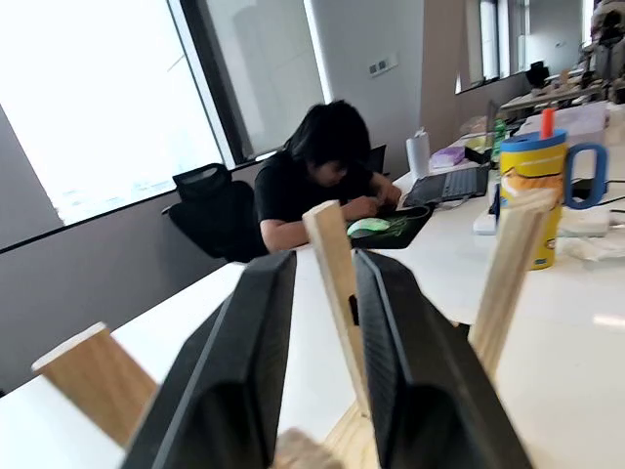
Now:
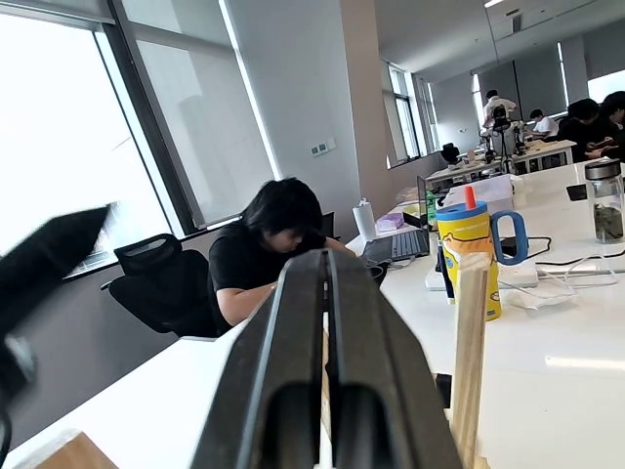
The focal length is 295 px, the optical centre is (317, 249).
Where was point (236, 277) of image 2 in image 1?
[279, 209]
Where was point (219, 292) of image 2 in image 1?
[262, 223]
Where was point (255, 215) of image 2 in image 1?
[299, 145]
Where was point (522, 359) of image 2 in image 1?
[565, 313]
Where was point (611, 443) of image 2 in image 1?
out of view
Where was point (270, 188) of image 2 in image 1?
[316, 113]
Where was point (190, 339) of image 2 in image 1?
[237, 264]
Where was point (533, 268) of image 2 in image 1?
[606, 215]
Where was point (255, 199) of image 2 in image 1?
[300, 127]
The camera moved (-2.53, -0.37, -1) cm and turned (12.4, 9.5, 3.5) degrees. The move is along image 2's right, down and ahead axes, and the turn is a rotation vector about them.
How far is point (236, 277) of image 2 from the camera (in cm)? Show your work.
Same point in image 1: (279, 209)
Lens distortion: small
With the camera's turn undone = (279, 209) rotated by (-12.4, -9.5, -3.5) degrees = (227, 277)
Parallax in x = 227 - 236 = -9 px, too small to triangulate
Depth ≈ 93.6 cm
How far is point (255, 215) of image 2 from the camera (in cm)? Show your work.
Same point in image 1: (299, 145)
Lens distortion: small
With the camera's turn undone = (299, 145) rotated by (-12.4, -9.5, -3.5) degrees = (247, 214)
Parallax in x = 247 - 255 = -8 px, too small to triangulate
Depth ≈ 97.8 cm
